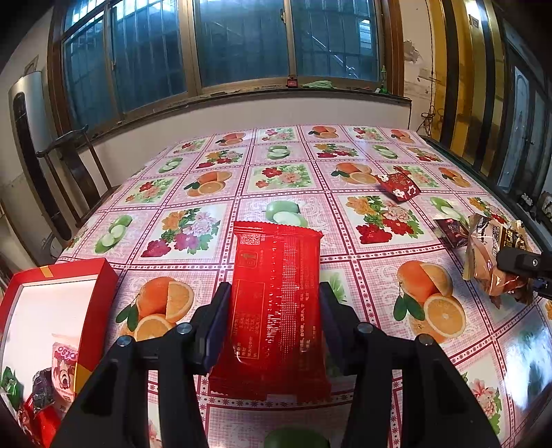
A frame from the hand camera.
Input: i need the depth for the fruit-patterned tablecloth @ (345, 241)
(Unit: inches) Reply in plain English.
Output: The distance from the camera to the fruit-patterned tablecloth @ (345, 241) comes out to 8.2 inches.
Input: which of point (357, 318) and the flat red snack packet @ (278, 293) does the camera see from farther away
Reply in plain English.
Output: Depth comparison of point (357, 318) and the flat red snack packet @ (278, 293): the farther is the flat red snack packet @ (278, 293).
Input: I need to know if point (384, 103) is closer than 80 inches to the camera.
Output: Yes.
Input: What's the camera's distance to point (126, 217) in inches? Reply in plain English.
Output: Along the camera's viewing axis, point (126, 217) is 10.8 inches out.
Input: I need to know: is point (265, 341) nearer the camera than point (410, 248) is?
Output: Yes.
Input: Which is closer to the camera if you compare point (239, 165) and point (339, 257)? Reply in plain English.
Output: Comparing point (239, 165) with point (339, 257), the nearer to the camera is point (339, 257).
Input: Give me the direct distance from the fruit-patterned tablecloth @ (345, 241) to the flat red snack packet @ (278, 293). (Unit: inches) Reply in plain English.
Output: The vector from the fruit-patterned tablecloth @ (345, 241) to the flat red snack packet @ (278, 293) has a length of 4.7 inches.
